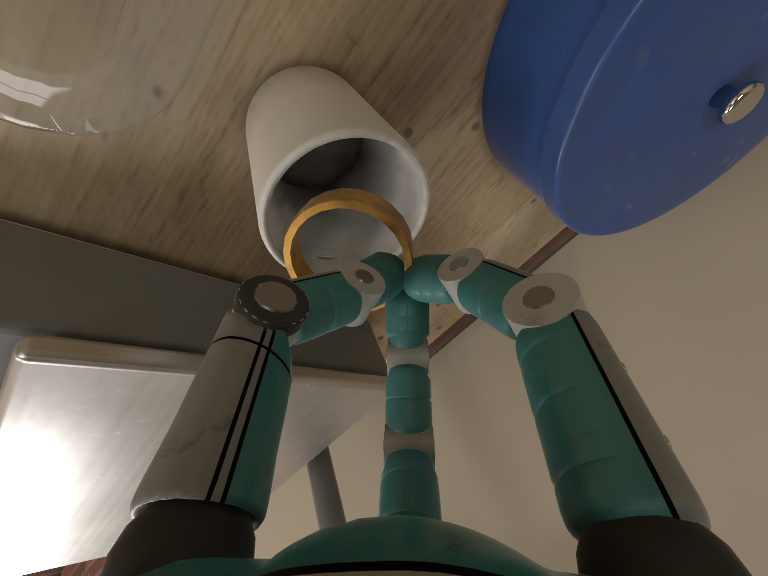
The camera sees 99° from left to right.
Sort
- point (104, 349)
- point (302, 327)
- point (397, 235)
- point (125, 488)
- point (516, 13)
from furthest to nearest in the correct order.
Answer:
1. point (125, 488)
2. point (516, 13)
3. point (104, 349)
4. point (397, 235)
5. point (302, 327)

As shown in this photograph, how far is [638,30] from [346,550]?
20.9 centimetres

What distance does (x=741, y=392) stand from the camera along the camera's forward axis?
0.911 ft

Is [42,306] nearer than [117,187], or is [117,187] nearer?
[42,306]

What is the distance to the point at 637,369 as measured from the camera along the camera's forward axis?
329 millimetres

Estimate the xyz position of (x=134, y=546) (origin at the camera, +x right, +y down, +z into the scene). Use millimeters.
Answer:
(-32, 33, 42)

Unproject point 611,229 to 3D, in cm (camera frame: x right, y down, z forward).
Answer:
(17.4, -4.5, 25.2)

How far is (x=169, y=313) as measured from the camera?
0.653 ft

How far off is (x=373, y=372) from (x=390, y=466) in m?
0.187

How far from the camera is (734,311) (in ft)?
0.961

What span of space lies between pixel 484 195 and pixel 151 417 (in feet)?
0.978

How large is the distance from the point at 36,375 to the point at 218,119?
0.151 metres

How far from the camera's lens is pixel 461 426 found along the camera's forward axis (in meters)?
0.442

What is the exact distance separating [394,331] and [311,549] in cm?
10.1

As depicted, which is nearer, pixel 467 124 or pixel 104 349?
pixel 104 349

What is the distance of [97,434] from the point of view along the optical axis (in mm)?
183

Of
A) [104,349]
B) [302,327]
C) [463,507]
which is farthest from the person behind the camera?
[463,507]

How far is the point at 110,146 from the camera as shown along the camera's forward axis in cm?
17.9

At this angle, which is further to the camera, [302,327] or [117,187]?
[117,187]

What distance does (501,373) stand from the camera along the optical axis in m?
0.423

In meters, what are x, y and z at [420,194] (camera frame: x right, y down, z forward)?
(0.018, -0.045, 0.159)

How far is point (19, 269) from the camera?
0.161m

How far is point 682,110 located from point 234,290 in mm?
304
